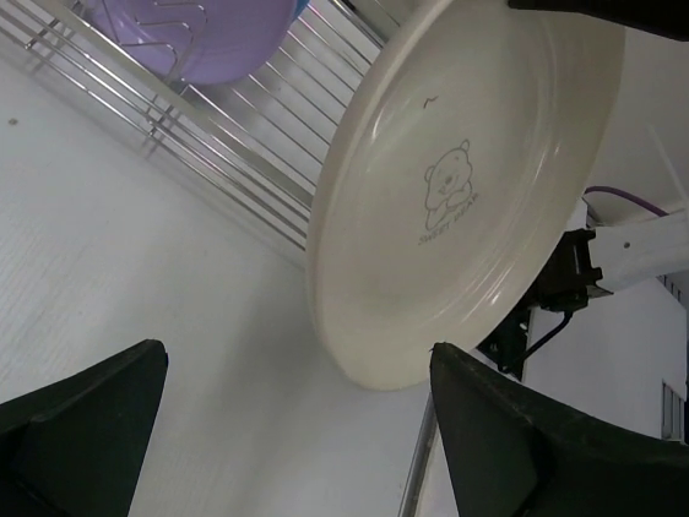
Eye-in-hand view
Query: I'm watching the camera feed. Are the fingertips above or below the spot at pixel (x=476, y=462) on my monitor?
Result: above
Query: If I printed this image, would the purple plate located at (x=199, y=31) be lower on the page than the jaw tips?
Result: no
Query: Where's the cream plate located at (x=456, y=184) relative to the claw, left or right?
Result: right
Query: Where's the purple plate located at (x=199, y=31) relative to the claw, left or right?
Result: left
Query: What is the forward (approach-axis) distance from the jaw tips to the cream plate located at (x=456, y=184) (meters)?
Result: 0.103 m
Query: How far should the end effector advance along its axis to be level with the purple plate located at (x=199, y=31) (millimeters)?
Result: 354 mm
